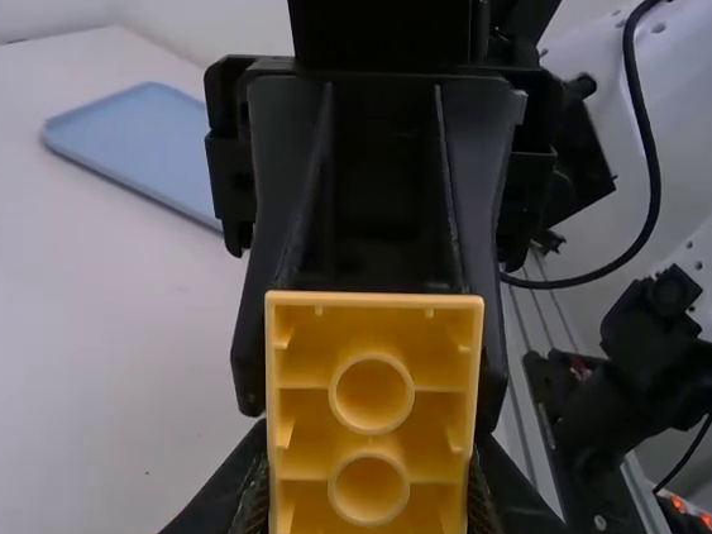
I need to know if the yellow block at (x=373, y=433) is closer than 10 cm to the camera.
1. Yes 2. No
1.
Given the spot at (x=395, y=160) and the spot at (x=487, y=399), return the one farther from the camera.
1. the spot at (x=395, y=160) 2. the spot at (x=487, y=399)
1.
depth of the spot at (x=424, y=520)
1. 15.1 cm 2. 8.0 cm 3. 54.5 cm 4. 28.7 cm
2.
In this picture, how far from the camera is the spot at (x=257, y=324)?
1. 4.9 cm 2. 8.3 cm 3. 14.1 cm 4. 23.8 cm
2.
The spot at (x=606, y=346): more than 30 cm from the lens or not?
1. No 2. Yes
2.
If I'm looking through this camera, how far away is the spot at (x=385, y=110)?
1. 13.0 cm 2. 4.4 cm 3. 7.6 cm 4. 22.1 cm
1.
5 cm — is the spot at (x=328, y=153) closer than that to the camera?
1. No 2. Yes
1.
